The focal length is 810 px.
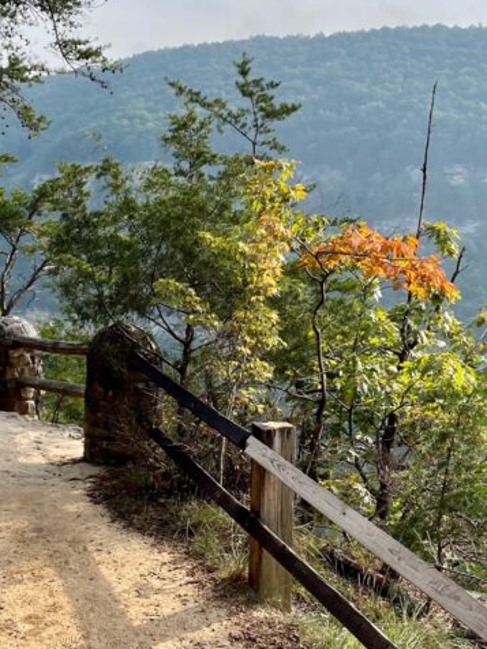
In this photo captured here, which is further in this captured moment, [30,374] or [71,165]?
[71,165]

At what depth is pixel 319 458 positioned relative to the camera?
8.54 meters

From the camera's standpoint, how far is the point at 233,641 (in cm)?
414

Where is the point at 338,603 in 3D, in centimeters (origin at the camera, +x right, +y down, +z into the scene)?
(42, 123, 351)

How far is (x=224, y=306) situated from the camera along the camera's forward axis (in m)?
7.04

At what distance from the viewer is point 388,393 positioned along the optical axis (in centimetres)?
806

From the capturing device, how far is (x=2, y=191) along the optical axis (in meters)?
21.0

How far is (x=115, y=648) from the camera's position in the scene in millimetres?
4026

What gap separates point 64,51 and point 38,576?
887 cm

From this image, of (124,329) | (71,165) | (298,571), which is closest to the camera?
(298,571)

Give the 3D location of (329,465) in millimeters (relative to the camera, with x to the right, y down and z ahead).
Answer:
(929, 1547, 8854)

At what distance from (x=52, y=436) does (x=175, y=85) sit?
32.7 ft

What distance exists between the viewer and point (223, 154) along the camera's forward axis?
1411 centimetres

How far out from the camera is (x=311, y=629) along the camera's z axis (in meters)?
4.17

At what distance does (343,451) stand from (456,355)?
147 centimetres

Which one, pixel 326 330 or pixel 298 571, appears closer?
pixel 298 571

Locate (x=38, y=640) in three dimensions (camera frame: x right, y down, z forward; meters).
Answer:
(-1.08, 1.66, 4.07)

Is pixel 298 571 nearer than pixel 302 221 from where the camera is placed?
Yes

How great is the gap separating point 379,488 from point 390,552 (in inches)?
178

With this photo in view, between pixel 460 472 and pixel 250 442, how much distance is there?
362 centimetres

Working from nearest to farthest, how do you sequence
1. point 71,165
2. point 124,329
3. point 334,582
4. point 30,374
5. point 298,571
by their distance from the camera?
1. point 298,571
2. point 334,582
3. point 124,329
4. point 30,374
5. point 71,165

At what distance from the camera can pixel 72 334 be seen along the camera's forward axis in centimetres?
1671

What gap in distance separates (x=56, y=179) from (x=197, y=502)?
1447 centimetres
